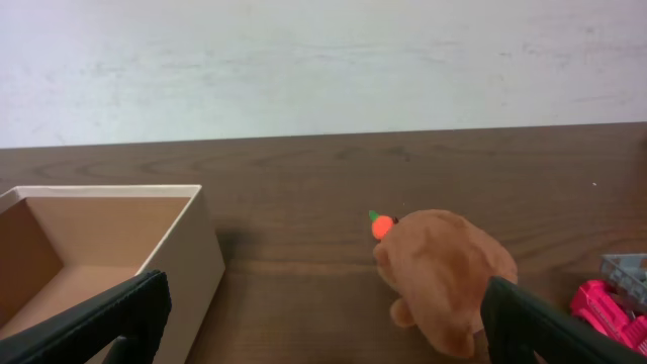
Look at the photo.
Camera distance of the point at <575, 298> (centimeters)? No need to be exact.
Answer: 25 cm
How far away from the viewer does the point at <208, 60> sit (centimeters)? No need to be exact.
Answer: 55 cm
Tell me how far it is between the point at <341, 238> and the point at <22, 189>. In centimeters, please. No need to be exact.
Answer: 31 cm
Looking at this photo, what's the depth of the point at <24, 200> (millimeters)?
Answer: 296 mm
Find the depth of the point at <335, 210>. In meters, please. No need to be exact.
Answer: 0.41 m
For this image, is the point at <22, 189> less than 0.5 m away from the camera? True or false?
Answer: true
